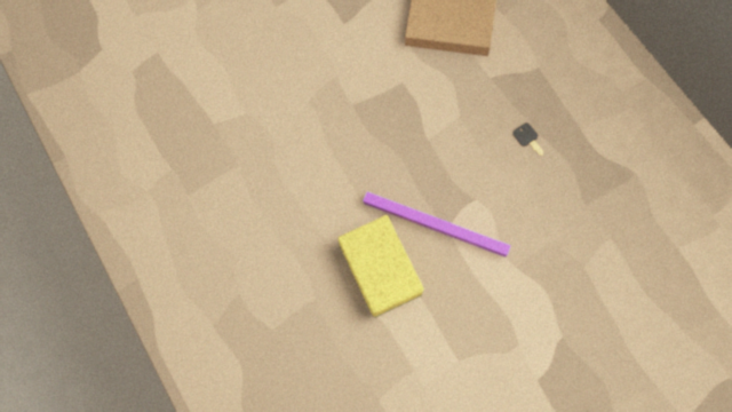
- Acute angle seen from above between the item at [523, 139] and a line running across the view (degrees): 57°
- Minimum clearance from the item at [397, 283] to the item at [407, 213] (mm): 13 mm
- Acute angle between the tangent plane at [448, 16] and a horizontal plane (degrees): 0°
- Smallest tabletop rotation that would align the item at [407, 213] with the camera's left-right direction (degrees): 22°
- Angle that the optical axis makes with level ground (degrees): 72°
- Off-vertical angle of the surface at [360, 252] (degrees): 90°
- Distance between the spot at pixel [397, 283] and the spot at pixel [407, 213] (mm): 94 mm
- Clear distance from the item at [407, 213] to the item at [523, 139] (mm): 130 mm
